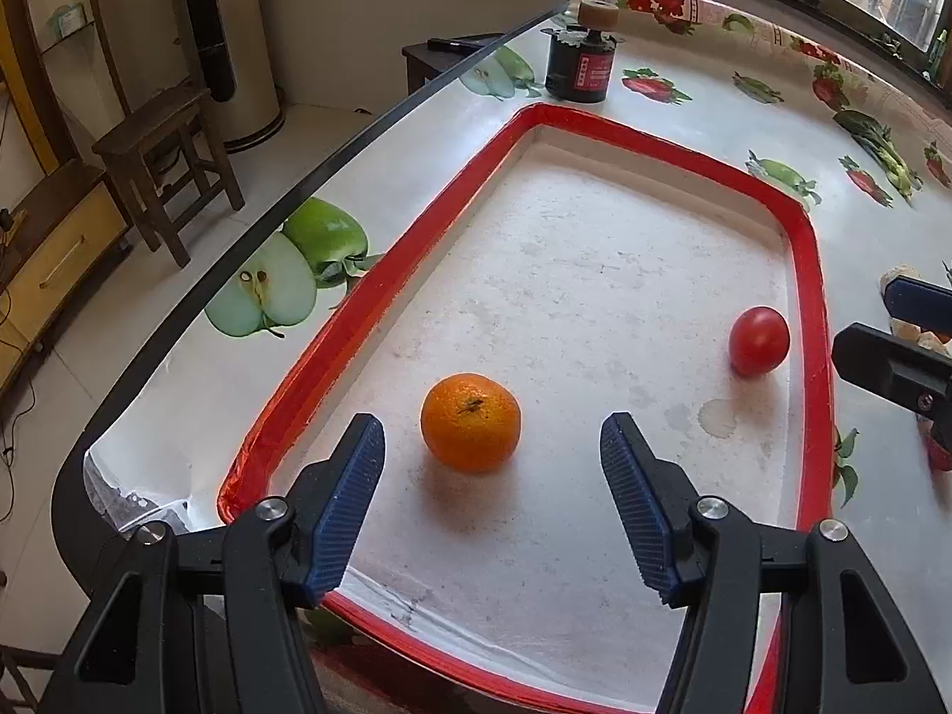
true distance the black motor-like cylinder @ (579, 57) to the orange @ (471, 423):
31.7 cm.
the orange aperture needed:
3.6 cm.
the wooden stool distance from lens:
93.9 cm.
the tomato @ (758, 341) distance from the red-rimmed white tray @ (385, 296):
16.8 cm.
